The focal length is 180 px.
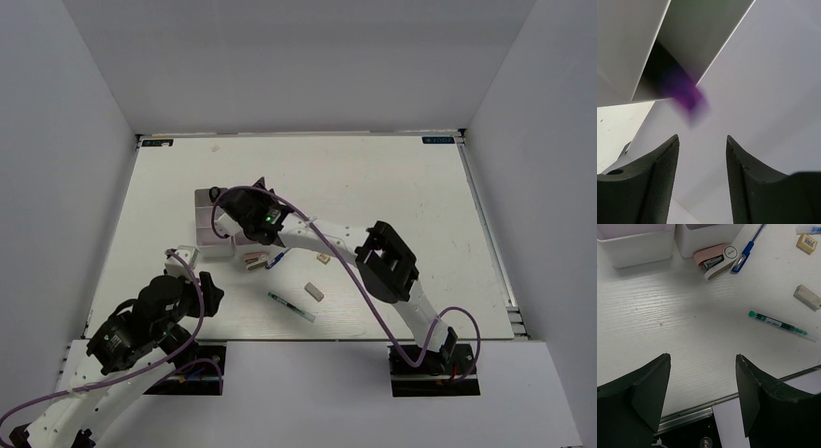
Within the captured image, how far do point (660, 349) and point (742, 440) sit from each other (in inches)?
7.57

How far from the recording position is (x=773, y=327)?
31.9 cm

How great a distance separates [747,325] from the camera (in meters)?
0.309

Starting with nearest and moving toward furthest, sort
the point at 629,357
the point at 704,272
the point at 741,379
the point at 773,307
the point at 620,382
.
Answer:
the point at 620,382 → the point at 741,379 → the point at 629,357 → the point at 704,272 → the point at 773,307

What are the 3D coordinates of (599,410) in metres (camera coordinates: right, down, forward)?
(-0.034, 0.023, 0.056)

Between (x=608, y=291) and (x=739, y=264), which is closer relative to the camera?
(x=608, y=291)

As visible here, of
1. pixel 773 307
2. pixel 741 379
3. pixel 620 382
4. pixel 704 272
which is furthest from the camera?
pixel 773 307

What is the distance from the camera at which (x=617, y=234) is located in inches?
10.39

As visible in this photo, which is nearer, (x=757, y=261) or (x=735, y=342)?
(x=735, y=342)

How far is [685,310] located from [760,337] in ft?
0.442

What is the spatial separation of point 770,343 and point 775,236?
0.200m

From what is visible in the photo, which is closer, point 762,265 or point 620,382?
point 620,382

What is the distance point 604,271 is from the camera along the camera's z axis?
0.267 metres

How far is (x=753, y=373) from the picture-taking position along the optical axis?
0.100 m

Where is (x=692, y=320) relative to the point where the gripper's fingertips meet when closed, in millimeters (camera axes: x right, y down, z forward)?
(-20, -42, 140)

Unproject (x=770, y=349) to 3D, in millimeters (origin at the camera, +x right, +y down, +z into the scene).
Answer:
(105, 24, 314)

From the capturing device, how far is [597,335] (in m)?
0.257

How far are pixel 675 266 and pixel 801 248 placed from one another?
0.797 ft

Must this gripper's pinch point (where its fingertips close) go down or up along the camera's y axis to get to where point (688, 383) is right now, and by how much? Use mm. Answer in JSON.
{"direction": "down", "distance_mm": 55}

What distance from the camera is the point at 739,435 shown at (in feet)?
0.939

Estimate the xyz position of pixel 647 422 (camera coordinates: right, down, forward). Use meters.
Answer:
(-0.033, 0.046, 0.096)

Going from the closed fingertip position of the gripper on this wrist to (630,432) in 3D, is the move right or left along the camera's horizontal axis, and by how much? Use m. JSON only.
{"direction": "left", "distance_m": 0.028}

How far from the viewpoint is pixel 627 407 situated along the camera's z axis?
0.074 meters

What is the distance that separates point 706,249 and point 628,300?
0.463 feet

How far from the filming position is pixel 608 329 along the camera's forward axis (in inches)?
10.27

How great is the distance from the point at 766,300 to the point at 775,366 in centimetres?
11.6

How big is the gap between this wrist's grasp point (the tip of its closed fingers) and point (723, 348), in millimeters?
149
